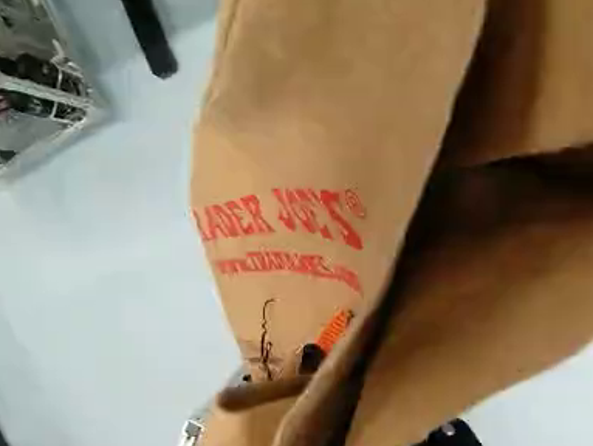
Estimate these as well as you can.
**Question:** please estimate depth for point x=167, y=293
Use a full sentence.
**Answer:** Point x=167, y=293 is at a depth of 1.24 m.

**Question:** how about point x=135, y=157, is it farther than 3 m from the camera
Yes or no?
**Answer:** no

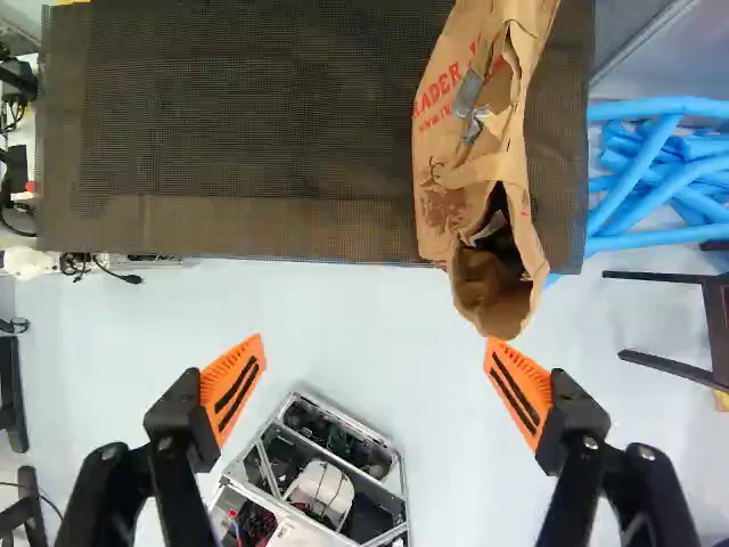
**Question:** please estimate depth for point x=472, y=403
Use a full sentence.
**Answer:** Point x=472, y=403 is at a depth of 1.18 m.

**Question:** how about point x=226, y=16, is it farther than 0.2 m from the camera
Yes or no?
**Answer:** yes

